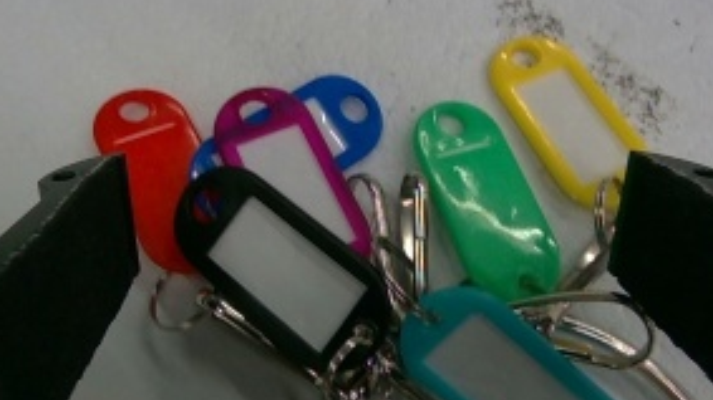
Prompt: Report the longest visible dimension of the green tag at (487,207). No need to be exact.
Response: 5 cm

